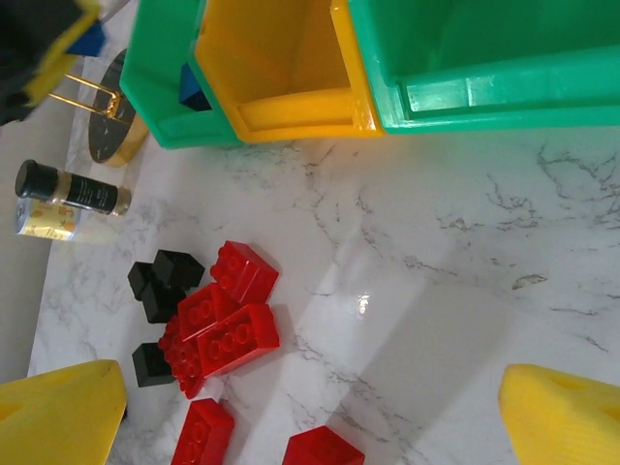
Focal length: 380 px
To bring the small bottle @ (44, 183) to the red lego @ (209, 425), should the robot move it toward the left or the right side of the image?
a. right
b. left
a. right

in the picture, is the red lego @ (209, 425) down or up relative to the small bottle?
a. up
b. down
b. down

